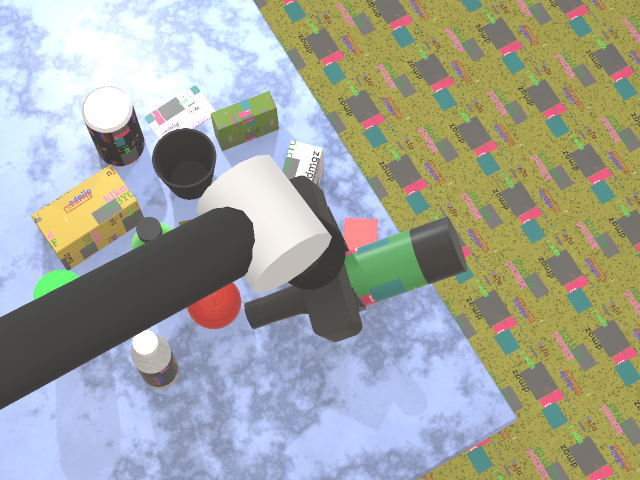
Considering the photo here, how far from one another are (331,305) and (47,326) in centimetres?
32.8

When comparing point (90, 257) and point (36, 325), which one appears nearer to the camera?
point (36, 325)

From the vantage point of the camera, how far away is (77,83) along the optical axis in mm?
1869

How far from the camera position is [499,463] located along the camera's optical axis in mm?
2633

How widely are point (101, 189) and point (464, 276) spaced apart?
1190mm

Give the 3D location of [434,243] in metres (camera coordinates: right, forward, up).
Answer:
(0.114, 1.335, -0.004)

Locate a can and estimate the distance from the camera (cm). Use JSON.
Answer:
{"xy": [113, 126], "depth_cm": 171.3}

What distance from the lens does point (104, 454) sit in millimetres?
1695

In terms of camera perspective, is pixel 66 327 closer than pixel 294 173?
Yes

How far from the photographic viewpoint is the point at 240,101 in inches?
73.07

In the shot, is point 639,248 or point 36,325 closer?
point 36,325

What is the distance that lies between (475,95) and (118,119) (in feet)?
4.374

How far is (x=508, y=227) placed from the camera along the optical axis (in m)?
2.796

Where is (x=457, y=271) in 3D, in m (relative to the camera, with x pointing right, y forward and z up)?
(0.139, 1.346, -0.032)

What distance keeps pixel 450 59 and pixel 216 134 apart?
4.011 feet

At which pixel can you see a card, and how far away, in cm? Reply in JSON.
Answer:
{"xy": [180, 112], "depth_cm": 185.1}

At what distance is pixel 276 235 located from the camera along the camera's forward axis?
1.070 metres

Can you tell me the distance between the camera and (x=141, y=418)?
5.610 feet

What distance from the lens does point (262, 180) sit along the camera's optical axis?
1089 millimetres
